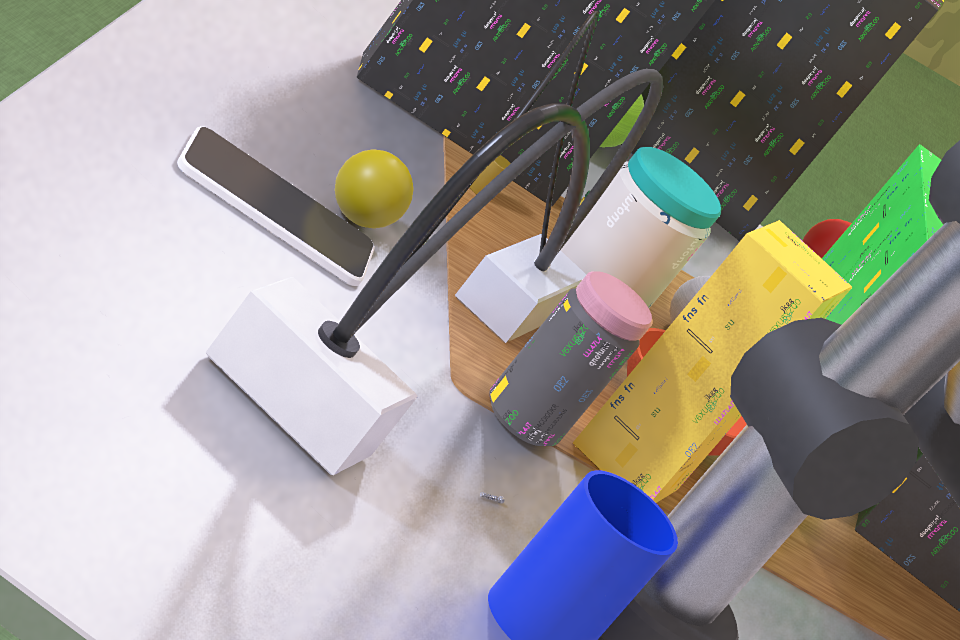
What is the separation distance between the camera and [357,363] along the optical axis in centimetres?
162.7

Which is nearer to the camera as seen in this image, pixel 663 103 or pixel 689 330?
pixel 689 330

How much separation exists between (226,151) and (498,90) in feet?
1.091

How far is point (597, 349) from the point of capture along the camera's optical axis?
177.5 cm

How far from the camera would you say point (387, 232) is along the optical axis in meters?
1.948

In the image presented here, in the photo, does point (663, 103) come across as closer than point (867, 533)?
No

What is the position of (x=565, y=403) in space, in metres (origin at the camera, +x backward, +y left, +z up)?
(-1.796, -0.058, -0.056)

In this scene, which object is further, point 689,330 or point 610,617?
point 689,330

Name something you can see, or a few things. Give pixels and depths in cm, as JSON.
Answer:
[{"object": "phone", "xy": [276, 205], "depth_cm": 184.9}]

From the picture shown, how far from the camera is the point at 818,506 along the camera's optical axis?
63.99 inches

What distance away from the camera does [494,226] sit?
81.54 inches

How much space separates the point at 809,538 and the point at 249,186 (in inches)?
19.61

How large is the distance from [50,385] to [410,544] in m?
0.250

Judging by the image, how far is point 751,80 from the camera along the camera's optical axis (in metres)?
2.343

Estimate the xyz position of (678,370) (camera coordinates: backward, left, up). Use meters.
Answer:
(-1.816, -0.136, -0.035)

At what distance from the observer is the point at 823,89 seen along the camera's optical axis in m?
2.327

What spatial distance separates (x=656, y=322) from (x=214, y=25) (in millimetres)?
421

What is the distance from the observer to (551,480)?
1802mm
